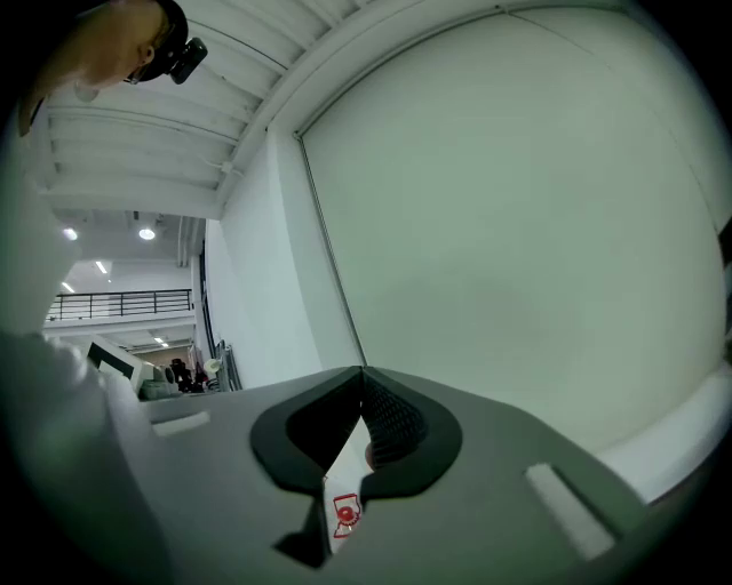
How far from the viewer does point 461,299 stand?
47.8 centimetres

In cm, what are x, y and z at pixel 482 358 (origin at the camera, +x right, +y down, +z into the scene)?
(34.9, 21.8, 43.8)

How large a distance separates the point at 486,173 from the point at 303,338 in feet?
2.67

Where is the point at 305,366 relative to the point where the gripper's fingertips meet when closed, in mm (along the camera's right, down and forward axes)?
(-209, 241, 470)

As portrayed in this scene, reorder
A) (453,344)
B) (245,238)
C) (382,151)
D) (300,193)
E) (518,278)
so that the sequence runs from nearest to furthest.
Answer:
(518,278)
(453,344)
(382,151)
(300,193)
(245,238)

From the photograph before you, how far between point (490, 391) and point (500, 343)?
6.34 inches

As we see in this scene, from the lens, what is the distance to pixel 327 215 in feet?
2.57

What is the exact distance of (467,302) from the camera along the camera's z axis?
18.43 inches

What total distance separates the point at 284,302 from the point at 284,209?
38.6 centimetres

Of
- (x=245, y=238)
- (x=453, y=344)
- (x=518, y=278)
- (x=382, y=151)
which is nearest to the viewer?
(x=518, y=278)

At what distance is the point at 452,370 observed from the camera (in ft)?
1.59

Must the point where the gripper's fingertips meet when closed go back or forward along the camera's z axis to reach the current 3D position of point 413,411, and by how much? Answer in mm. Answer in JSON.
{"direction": "back", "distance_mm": 43}

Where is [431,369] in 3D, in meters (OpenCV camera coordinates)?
(0.221, 0.281, 0.522)

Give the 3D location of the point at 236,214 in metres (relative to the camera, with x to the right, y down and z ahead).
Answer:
(-0.994, -0.549, 1.092)

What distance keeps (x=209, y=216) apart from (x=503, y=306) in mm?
2390

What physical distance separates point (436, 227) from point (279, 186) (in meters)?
0.70

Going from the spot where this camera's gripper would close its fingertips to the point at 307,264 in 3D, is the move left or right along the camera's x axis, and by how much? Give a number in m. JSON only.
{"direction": "left", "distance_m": 0.218}

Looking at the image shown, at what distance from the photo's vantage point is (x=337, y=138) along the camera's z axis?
2.482 ft

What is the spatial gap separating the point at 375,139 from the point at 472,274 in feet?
2.27

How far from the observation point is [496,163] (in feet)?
1.27

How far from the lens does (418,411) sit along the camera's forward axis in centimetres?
6.1

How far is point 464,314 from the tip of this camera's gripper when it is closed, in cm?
47.6

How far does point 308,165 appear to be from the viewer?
0.88m

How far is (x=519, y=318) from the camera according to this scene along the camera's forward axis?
0.38m

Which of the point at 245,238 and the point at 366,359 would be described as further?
the point at 245,238

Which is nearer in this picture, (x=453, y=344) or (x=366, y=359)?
(x=453, y=344)

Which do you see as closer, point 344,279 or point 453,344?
point 453,344
